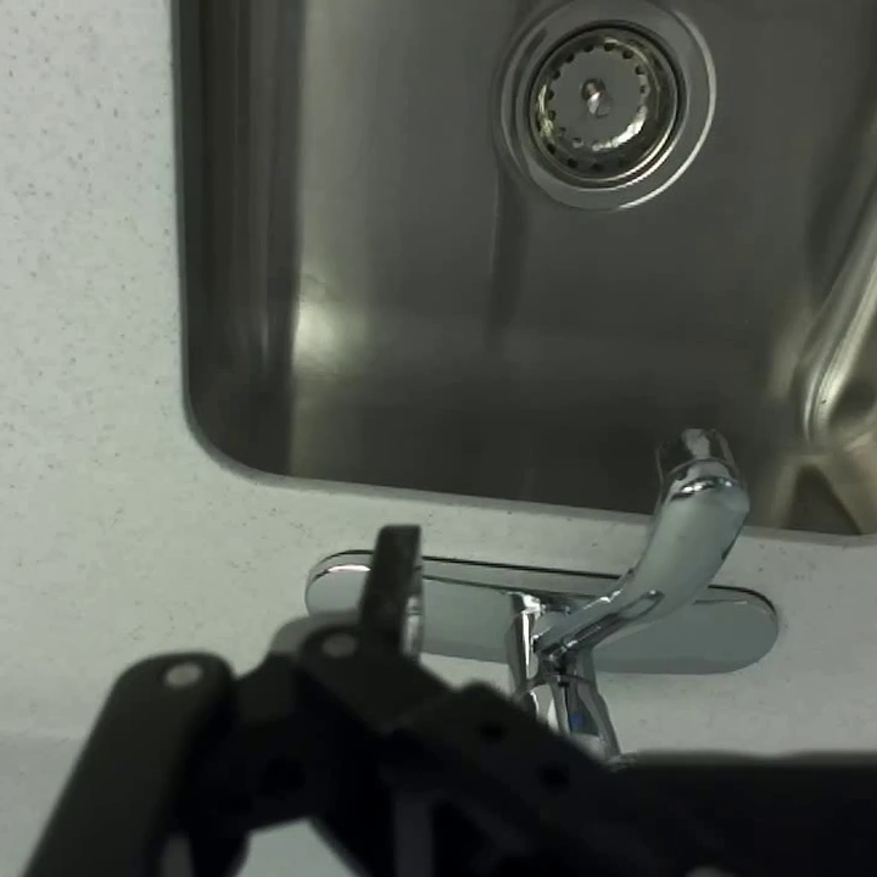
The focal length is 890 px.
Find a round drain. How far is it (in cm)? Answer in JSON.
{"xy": [608, 74], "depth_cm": 48.7}
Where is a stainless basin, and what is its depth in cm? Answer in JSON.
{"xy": [586, 227], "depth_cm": 52.9}
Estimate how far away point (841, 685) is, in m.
0.536
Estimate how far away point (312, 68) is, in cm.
46.7
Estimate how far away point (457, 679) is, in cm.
51.3
